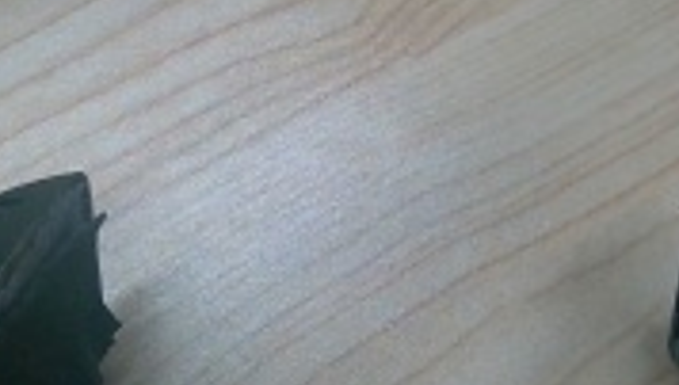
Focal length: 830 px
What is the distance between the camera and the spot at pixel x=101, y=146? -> Roughly 11.8cm.
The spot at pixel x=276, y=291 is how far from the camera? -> It's roughly 10.8cm from the lens.
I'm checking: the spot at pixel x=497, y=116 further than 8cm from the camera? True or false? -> True.
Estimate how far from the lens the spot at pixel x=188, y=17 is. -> Looks like 12.9cm.
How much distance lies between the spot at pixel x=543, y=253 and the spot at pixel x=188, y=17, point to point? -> Roughly 6.4cm.
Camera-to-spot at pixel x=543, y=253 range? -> Roughly 11.1cm.
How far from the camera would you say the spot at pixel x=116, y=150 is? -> Roughly 11.8cm.
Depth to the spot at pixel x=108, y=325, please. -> It's roughly 10.5cm from the lens.
